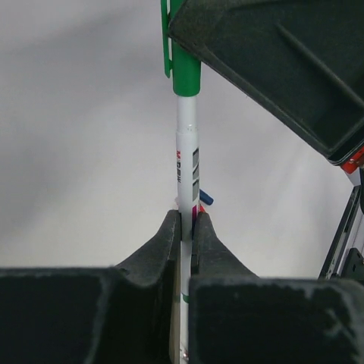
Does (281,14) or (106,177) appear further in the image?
(106,177)

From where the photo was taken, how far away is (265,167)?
490mm

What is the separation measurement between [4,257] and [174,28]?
0.825ft

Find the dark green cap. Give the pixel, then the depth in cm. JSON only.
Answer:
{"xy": [187, 72], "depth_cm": 11.1}

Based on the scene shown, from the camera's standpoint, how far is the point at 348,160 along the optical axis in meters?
0.118

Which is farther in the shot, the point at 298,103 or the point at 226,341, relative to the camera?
the point at 298,103

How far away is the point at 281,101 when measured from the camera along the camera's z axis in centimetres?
11.6

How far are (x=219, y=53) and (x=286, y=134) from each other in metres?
0.489

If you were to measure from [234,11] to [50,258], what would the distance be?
26.4 centimetres

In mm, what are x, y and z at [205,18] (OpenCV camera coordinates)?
(8, -54, 97)

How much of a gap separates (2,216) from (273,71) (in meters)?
0.263

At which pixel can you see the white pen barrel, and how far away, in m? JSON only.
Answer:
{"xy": [186, 162], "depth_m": 0.127}

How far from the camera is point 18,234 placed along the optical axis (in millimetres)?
275

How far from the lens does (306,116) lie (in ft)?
0.390

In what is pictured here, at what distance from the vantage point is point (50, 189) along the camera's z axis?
11.87 inches

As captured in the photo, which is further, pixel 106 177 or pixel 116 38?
pixel 116 38

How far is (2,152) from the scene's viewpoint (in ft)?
0.950

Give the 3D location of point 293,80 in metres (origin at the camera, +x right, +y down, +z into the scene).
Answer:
(0.043, -0.039, 0.112)

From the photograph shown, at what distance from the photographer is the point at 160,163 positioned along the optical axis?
1.249ft
